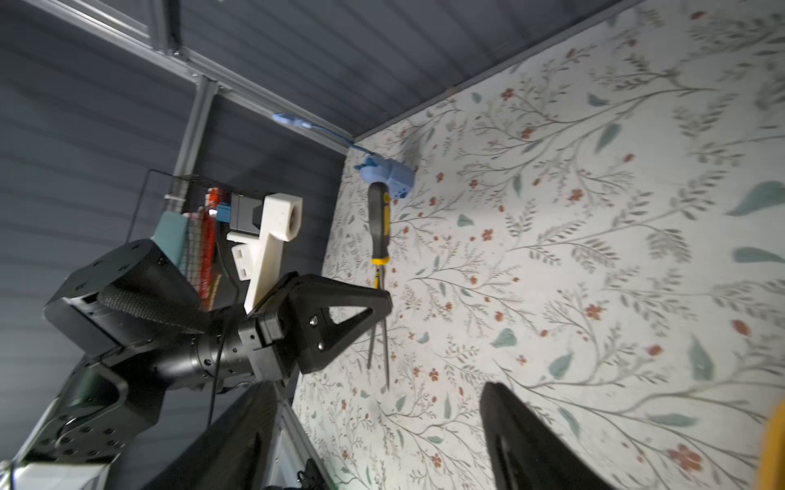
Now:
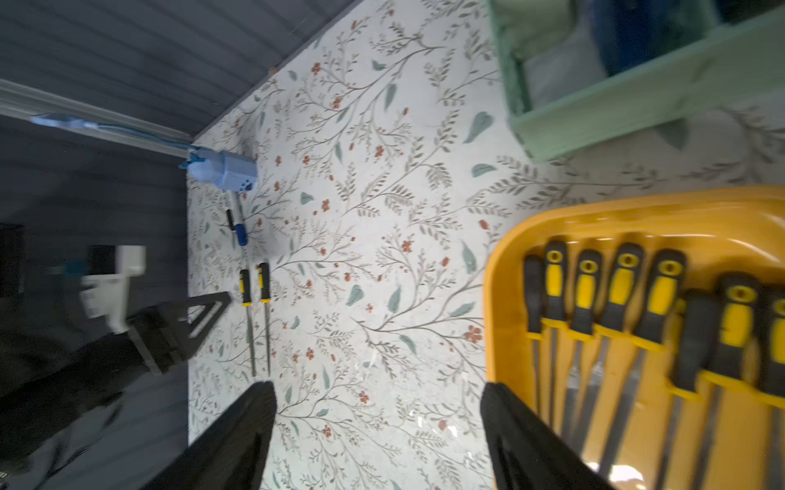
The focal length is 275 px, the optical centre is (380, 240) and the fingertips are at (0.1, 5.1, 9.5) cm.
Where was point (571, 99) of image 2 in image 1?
out of view
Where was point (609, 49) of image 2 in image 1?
out of view
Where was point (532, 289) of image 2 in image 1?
out of view
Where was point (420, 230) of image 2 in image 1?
[620, 299]
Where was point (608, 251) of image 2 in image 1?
out of view
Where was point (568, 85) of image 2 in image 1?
out of view
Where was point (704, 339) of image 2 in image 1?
out of view
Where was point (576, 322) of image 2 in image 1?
out of view
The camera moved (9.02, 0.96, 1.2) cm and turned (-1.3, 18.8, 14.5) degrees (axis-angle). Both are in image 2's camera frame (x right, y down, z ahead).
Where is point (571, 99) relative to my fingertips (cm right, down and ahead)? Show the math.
In image 1: out of view, so can't triangulate
Depth by eye ≈ 15.1 cm
Right of the camera ≈ 10.5 cm
Down from the camera ≈ -7.3 cm
Offset = (right, down, depth) - fingertips = (10.5, -7.3, 15.1) - (0.1, 5.1, 9.5) = (10.4, -12.4, 5.6) cm
Between the fingers? no
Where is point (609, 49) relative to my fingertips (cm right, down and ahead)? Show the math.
In image 1: out of view, so can't triangulate
Depth by eye ≈ 16.1 cm
Right of the camera ≈ 13.5 cm
Down from the camera ≈ -10.5 cm
Offset = (right, down, depth) - fingertips = (13.5, -10.5, 16.1) - (0.1, 5.1, 9.5) = (13.4, -15.6, 6.6) cm
Between the fingers? no
